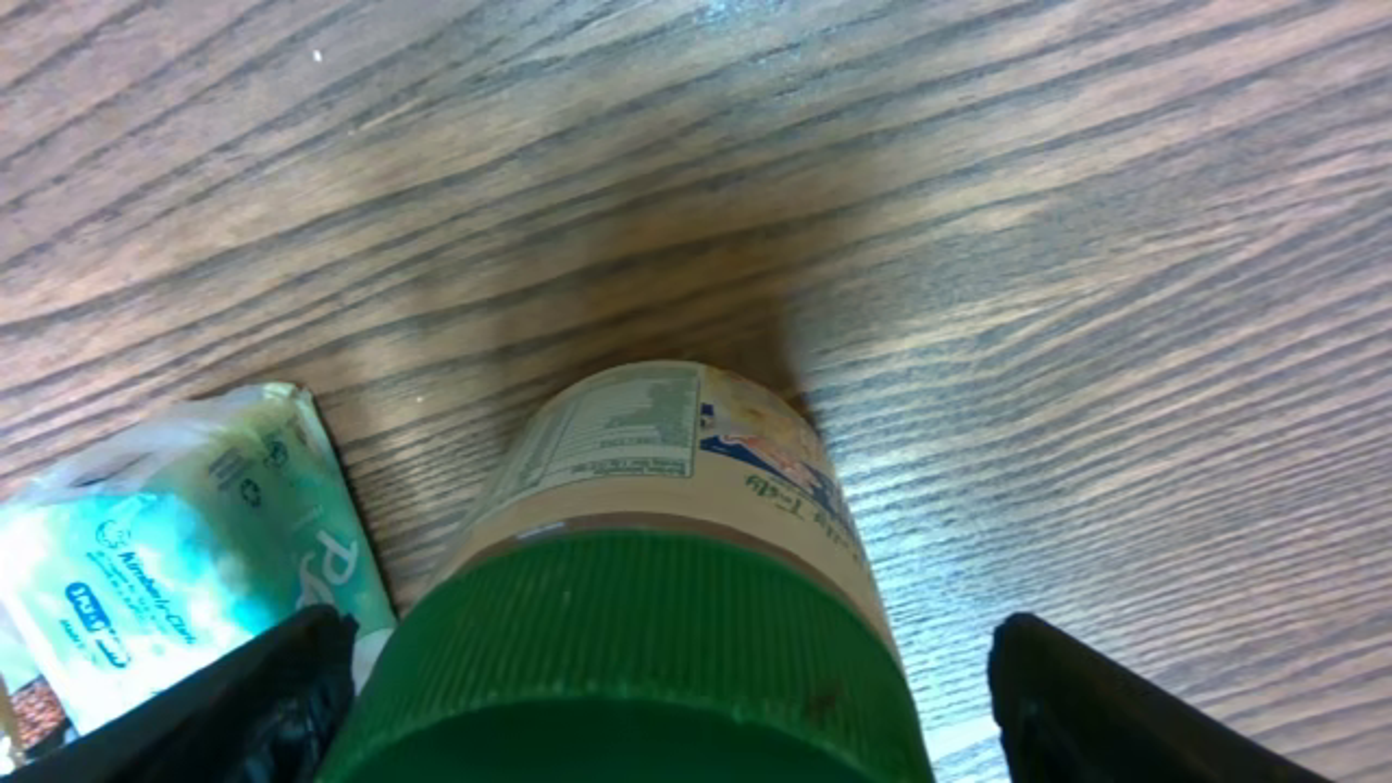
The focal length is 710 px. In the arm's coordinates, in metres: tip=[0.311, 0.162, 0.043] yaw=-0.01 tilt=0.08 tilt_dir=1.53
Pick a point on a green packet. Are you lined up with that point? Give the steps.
Green packet: pixel (181, 533)
Spot straight below the gripper: (689, 477)
Gap right in the picture ≈ -0.068 m
Gap up in the picture ≈ 0.015 m (measured parallel to the ground, though from here the point appears below the landing spot)
Picture right, in the arm's axes = (cos(yaw), sin(yaw)) = (cos(-0.01), sin(-0.01)) = (1.000, -0.010)
Picture up, in the arm's axes = (-sin(yaw), cos(yaw)) = (0.010, 1.000)
Move = gap right × picture right + gap up × picture up = -0.068 × (1.000, -0.010) + 0.015 × (0.010, 1.000) = (-0.068, 0.016) m
Target = tip + move = (0.311, 0.162) + (-0.068, 0.016) = (0.243, 0.178) m
Length of the move = √((-0.068)² + 0.016²) = 0.070 m
Lined up (within 0.02 m)? 0.070 ≥ 0.02, so no
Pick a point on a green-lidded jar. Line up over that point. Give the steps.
Green-lidded jar: pixel (644, 640)
Spot straight below the gripper: (689, 477)
Gap right in the picture ≈ -0.003 m
Gap up in the picture ≈ 0.024 m (measured parallel to the ground, though from here the point appears below the landing spot)
Picture right, in the arm's axes = (cos(yaw), sin(yaw)) = (cos(-0.01), sin(-0.01)) = (1.000, -0.010)
Picture up, in the arm's axes = (-sin(yaw), cos(yaw)) = (0.010, 1.000)
Move = gap right × picture right + gap up × picture up = -0.003 × (1.000, -0.010) + 0.024 × (0.010, 1.000) = (-0.003, 0.024) m
Target = tip + move = (0.311, 0.162) + (-0.003, 0.024) = (0.308, 0.186) m
Length of the move = √((-0.003)² + 0.024²) = 0.024 m
Lined up before moving (within 0.02 m)? 0.024 ≥ 0.02, so no
